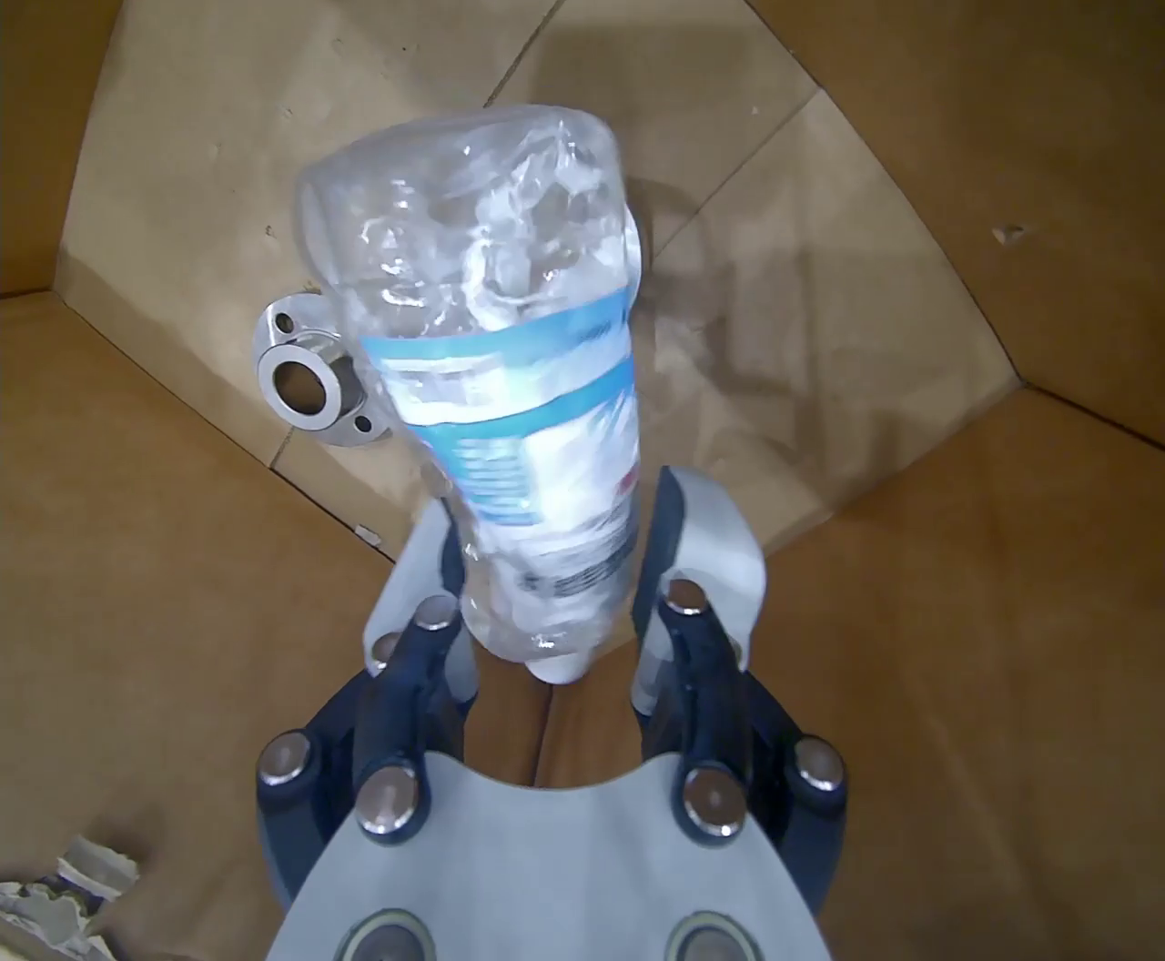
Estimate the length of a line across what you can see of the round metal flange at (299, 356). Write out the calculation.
True span ~ 5.7 cm
Opposite edges: (271, 304), (349, 446)
Span in the image = sqrt((349 - 271)**2 + (446 - 304)**2) = 162 px
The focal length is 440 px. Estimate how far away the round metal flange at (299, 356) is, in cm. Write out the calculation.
Depth = focal length * true span / span in the image = 440 * 5.7 / 162 = 15.5 cm
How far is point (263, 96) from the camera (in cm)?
12.6
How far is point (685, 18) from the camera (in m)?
0.104
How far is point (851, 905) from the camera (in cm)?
8.6
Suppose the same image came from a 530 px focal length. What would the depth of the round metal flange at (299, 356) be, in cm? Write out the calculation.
Depth = focal length * true span / span in the image = 530 * 5.7 / 162 = 18.6 cm
